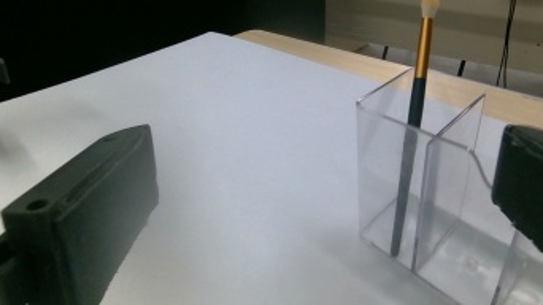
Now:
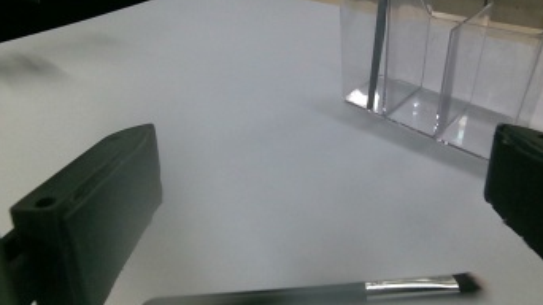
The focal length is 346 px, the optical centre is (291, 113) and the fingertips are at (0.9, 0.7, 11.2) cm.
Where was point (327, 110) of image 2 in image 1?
[339, 251]
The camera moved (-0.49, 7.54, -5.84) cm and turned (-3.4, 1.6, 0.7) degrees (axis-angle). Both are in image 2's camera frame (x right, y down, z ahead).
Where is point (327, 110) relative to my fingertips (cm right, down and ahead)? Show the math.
Same point in image 1: (339, 251)
Lens distortion: small
With the camera's turn undone = (339, 251) rotated by (3.4, -1.6, -0.7) degrees = (330, 227)
Shift in y = 227 - 110 = 117 px
Pixels from centre = 227 - 113 = 114 px
Depth = (focal length * move down - pixels from centre * move ahead) / shift = (346 * 7.54 - 114 * (-5.84)) / 117 = (2608.84 - (-665.76)) / 117 = 3274.6 / 117 = 28.0 cm
Right of the camera = (x - centre x) * depth / focal length = (327 - 291) * 28.0 / 346 = 2.9 cm
Down from the camera = (y - centre y) * depth / focal length = (110 - 113) * 28.0 / 346 = -0.2 cm
From the fingertips = (right, down, depth) - fingertips = (2.9, -0.2, 28.0) - (0.9, 0.7, 11.2) = (2.0, -0.9, 16.8) cm
Is that point where the fingertips would close? no
